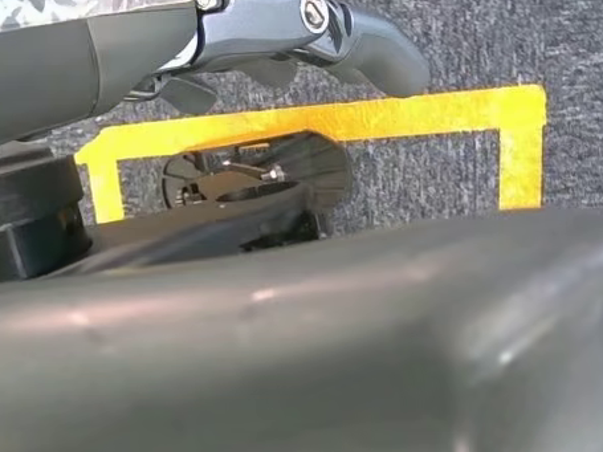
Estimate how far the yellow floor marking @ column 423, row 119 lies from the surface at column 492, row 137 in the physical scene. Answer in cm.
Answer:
about 6.5 centimeters
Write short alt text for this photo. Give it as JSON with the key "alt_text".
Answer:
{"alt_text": "Close view of dark robot hand parts above a grey carpet marked with yellow tape, with a dark round object partly hidden below."}
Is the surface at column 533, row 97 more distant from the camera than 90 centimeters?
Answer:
nope
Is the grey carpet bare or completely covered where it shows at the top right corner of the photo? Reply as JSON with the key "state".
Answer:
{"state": "bare"}
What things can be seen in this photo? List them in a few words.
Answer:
Robot hand parts, yellow tape, grey carpet, a dark round object
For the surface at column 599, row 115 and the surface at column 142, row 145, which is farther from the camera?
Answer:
the surface at column 142, row 145
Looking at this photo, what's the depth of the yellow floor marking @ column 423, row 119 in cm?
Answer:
about 54.9 centimeters
